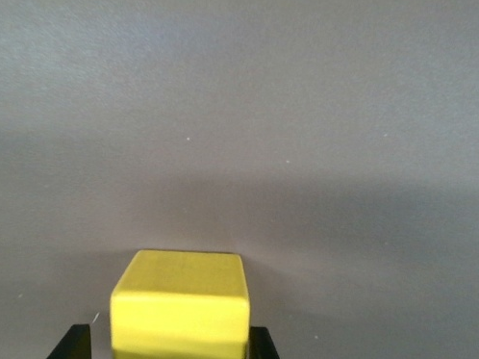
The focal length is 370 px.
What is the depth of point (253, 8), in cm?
15.3
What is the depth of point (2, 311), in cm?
18.8
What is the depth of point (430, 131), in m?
0.16
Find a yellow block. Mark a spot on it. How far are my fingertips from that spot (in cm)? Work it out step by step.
Where the fingertips would meet: pixel (172, 344), depth ~ 16.4 cm
Yellow block: pixel (180, 303), depth ~ 12.8 cm
Forward = object depth - fingertip depth = 12.8 - 16.4 = -3.6 cm
Right of the fingertips ~ 0.5 cm
Down from the fingertips ~ -2.7 cm
Straight-line distance = sqrt(forward**2 + right**2 + down**2) = sqrt((-3.6)**2 + 0.5**2 + (-2.7)**2) = 4.5 cm
